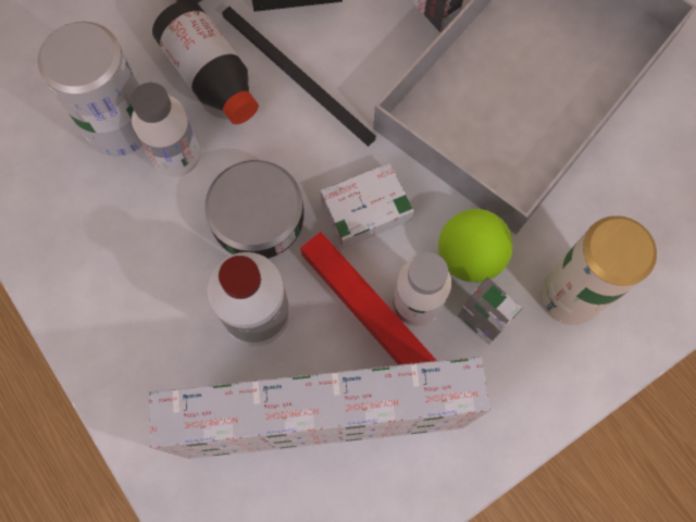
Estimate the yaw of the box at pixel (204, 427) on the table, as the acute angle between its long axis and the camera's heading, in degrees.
83°
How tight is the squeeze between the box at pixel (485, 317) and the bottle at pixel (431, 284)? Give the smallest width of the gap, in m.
0.015 m
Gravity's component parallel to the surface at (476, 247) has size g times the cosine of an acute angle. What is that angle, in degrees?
68°
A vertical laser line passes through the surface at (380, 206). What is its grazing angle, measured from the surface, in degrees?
90°
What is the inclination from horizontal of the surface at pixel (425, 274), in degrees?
0°
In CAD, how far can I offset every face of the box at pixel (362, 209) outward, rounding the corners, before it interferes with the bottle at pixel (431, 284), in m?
0.050 m
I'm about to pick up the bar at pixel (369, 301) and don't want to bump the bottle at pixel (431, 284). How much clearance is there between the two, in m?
0.004 m
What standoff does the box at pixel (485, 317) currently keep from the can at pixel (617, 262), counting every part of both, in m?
0.039 m
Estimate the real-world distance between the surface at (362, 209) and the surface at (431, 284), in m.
0.125 m
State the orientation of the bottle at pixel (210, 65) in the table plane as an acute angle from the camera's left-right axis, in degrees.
55°
